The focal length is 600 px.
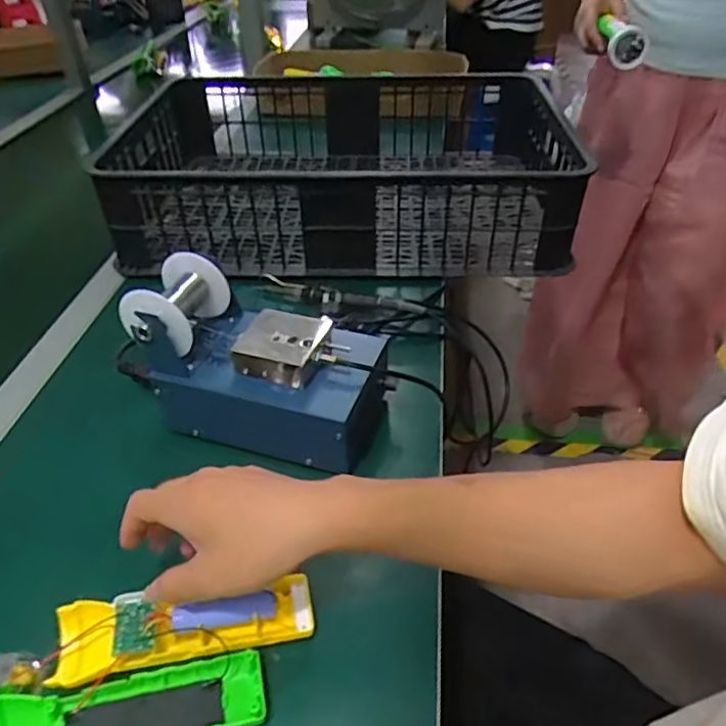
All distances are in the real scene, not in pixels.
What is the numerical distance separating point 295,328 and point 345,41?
1.445 metres

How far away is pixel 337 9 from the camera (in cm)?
157.9

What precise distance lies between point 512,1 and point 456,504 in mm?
2362

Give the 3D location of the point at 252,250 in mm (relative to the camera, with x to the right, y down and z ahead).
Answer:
(-138, -140, 749)

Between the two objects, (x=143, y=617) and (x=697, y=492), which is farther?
(x=143, y=617)

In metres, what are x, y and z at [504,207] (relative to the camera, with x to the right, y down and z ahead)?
(0.197, -0.217, 0.842)

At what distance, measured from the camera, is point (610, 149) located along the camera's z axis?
1.073m

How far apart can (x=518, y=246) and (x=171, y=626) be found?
23.55 inches

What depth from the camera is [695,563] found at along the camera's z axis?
0.346 m

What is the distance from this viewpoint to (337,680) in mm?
385

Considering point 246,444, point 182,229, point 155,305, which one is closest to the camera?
point 155,305

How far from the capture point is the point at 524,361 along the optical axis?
59.51 inches

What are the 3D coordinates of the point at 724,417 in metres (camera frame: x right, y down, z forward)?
(0.218, 0.033, 0.364)

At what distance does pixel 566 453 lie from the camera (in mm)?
1520

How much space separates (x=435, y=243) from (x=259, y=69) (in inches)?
29.13

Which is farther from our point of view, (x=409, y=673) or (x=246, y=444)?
(x=246, y=444)

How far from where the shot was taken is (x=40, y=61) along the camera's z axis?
1.534 meters

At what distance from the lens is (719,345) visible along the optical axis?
1.851 metres

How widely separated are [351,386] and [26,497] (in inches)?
18.56

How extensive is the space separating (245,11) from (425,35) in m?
0.551

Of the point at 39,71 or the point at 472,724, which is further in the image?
the point at 39,71

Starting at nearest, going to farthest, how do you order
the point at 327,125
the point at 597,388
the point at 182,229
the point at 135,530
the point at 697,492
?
the point at 697,492 < the point at 135,530 < the point at 182,229 < the point at 327,125 < the point at 597,388

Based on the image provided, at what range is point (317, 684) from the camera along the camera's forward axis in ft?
1.250
